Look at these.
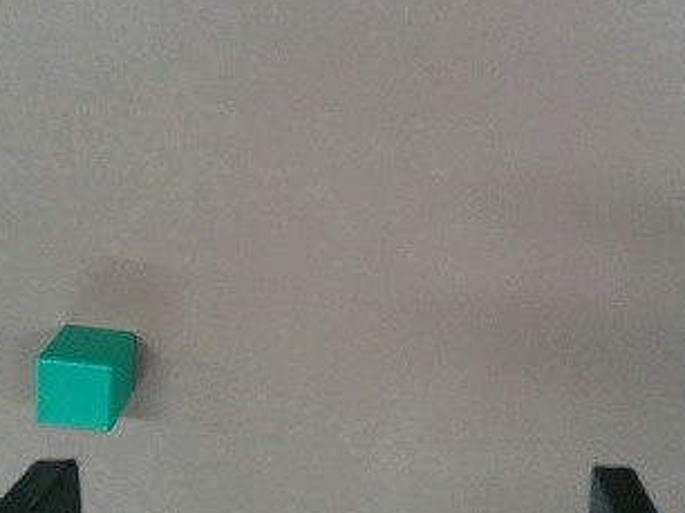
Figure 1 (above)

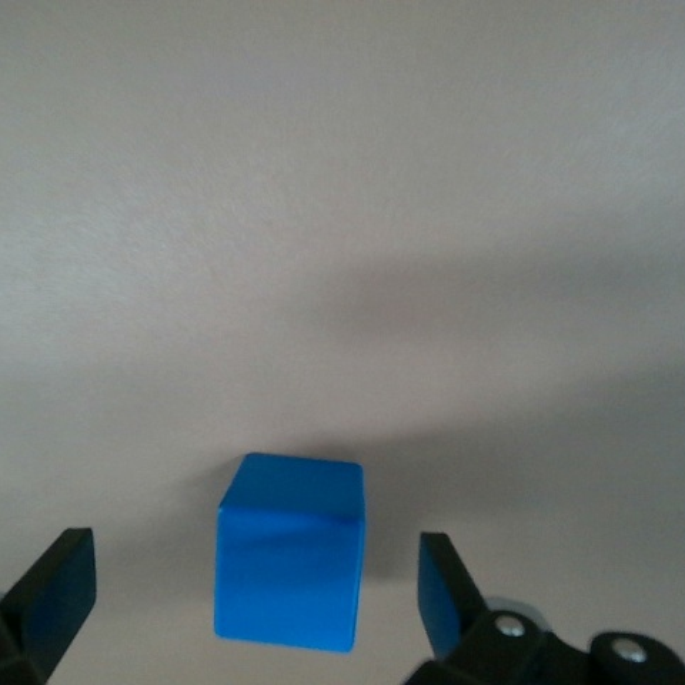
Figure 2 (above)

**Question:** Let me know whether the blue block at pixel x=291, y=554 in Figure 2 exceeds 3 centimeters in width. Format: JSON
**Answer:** {"answer": true}

